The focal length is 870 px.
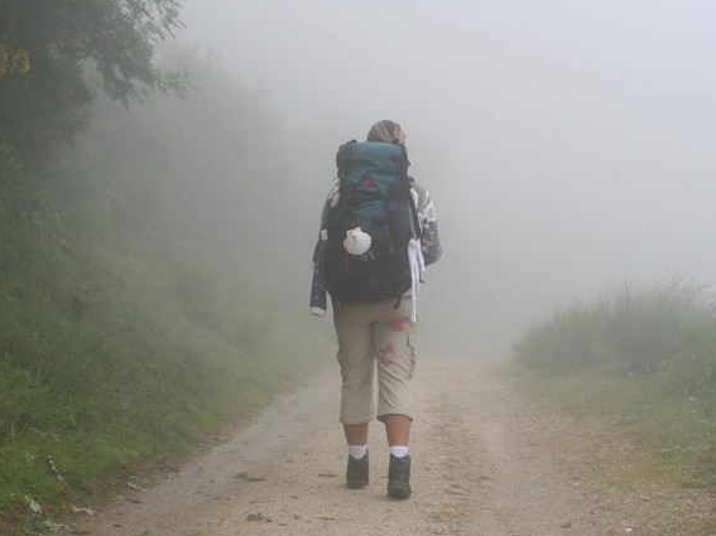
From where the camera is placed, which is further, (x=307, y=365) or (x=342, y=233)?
(x=307, y=365)

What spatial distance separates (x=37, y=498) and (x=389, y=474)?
1.90 metres

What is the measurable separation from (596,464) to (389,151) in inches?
115

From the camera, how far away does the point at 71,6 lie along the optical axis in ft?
30.9

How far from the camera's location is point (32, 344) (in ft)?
20.1

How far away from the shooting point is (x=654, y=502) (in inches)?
197

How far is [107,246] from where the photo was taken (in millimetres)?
15981

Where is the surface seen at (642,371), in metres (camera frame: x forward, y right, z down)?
(11.60, 3.79, 1.38)

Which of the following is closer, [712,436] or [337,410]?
[712,436]

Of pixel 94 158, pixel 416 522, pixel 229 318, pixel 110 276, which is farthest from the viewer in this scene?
pixel 94 158

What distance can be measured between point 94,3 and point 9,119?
5.26 ft

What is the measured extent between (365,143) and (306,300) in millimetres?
20744

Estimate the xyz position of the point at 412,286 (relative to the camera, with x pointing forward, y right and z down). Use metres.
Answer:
(4.93, 0.31, 0.11)

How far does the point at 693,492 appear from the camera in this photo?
5.13m

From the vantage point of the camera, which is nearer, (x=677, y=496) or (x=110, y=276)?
(x=677, y=496)

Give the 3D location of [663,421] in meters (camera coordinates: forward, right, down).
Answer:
(7.52, 2.64, 1.33)

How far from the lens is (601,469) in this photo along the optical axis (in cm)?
610

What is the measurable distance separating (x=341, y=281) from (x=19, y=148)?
6.67m

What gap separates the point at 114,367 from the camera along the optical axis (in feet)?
23.5

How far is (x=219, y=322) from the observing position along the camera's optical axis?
50.0 feet

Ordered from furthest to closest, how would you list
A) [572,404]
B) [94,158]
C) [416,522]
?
1. [94,158]
2. [572,404]
3. [416,522]

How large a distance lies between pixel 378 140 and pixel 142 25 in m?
7.17

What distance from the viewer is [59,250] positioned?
962cm
